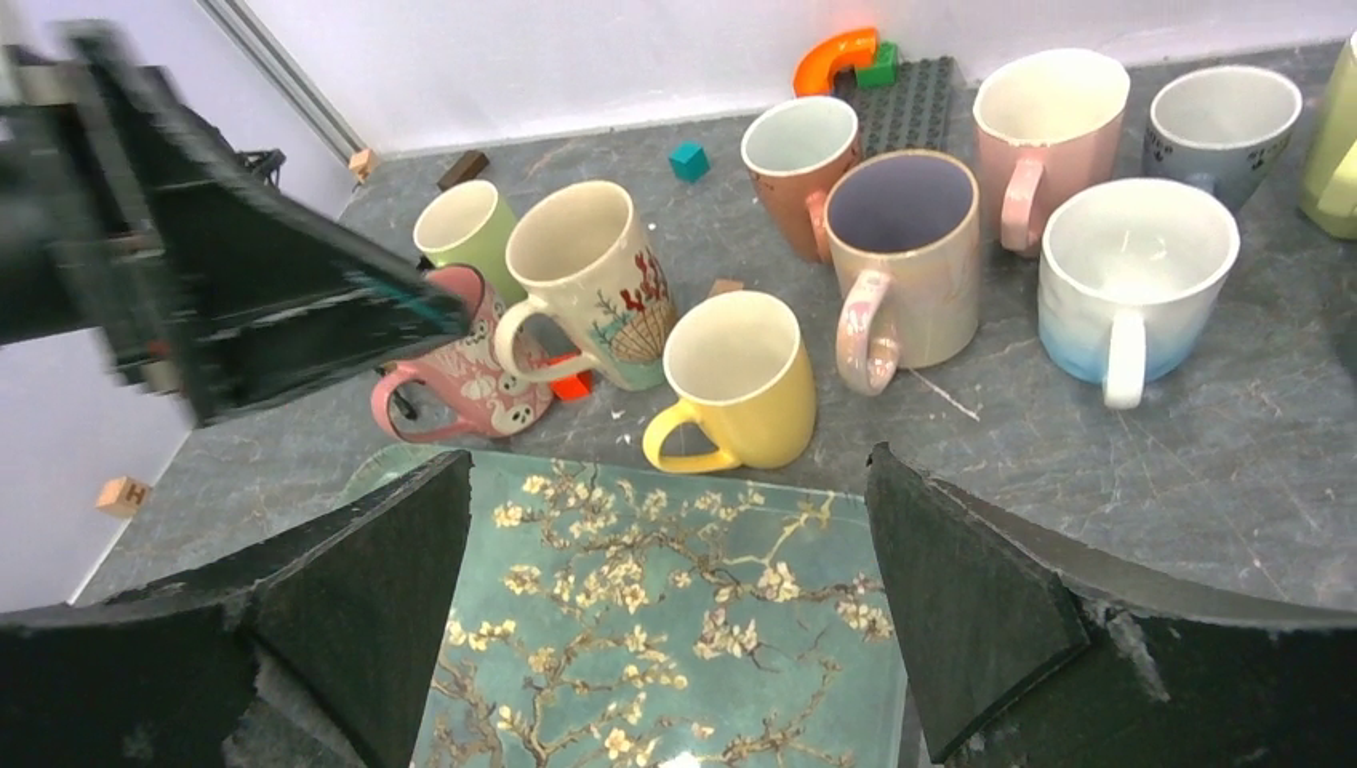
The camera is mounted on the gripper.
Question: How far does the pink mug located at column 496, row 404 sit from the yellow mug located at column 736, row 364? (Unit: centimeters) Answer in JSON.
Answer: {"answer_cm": 19.4}

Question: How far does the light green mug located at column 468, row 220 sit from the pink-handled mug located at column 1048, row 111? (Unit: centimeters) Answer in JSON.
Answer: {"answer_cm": 44.6}

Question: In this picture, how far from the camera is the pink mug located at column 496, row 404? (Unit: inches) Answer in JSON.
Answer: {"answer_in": 20.5}

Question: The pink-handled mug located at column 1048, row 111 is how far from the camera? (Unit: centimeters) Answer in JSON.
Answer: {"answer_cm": 43.9}

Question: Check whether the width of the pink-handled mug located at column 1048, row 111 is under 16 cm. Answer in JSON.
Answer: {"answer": true}

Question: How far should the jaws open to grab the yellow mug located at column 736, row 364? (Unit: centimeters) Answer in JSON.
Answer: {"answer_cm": 8.5}

